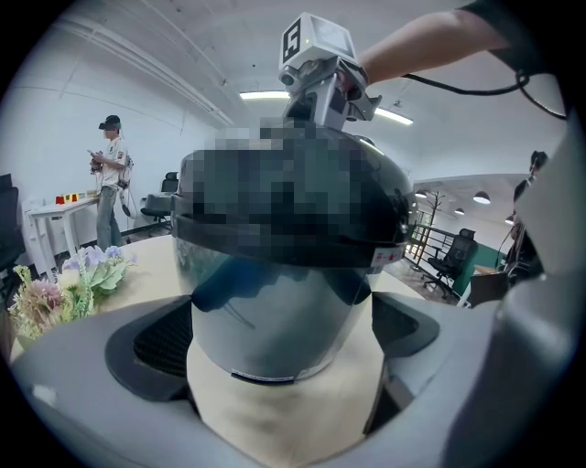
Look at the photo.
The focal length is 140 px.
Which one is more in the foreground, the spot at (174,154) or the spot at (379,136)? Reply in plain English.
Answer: Of the spot at (379,136) and the spot at (174,154), the one nearer the lens is the spot at (174,154).
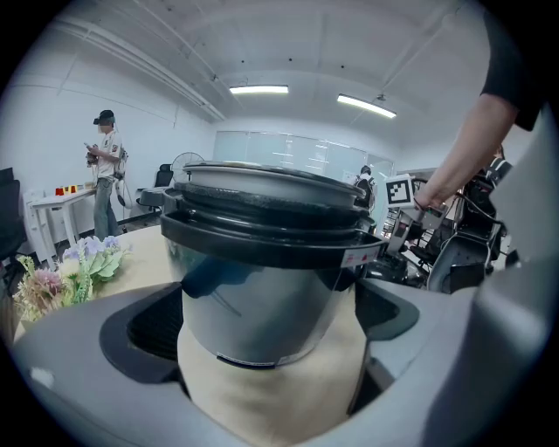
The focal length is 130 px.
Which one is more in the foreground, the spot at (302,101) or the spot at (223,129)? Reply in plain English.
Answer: Of the spot at (223,129) and the spot at (302,101), the one nearer the lens is the spot at (302,101).
